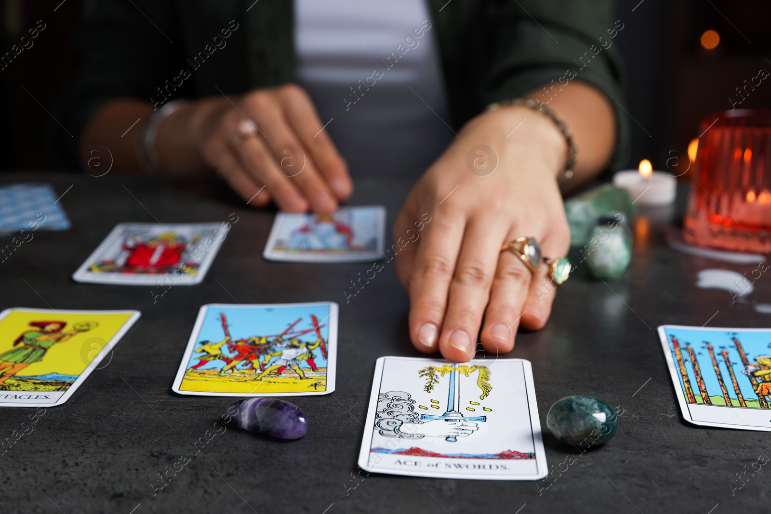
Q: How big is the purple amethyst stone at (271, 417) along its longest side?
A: 32 millimeters.
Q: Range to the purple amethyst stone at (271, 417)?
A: 348 millimeters.
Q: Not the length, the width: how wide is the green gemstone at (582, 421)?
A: 27 millimeters.
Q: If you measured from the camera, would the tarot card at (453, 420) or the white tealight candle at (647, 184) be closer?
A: The tarot card.
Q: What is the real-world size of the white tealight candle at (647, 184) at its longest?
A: 40 millimeters.
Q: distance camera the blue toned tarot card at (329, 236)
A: 541 millimeters.
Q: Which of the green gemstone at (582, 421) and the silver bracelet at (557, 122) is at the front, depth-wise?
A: The green gemstone.
